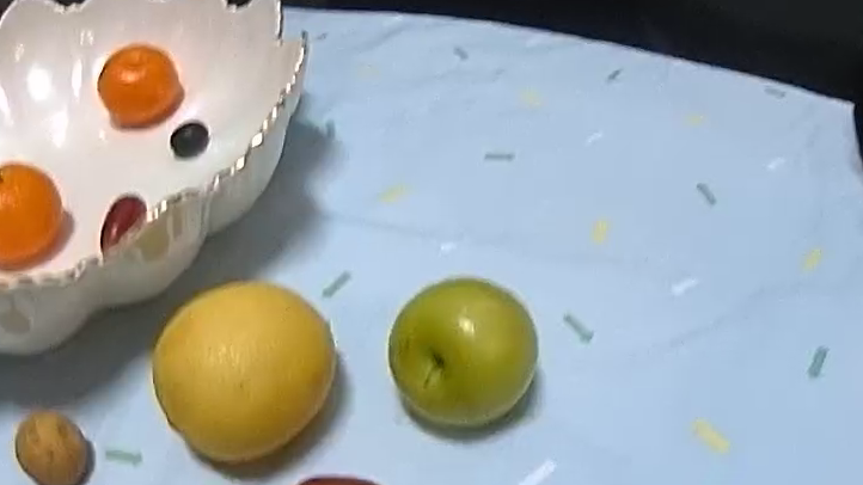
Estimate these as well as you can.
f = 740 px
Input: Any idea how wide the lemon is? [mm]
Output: 57 millimetres
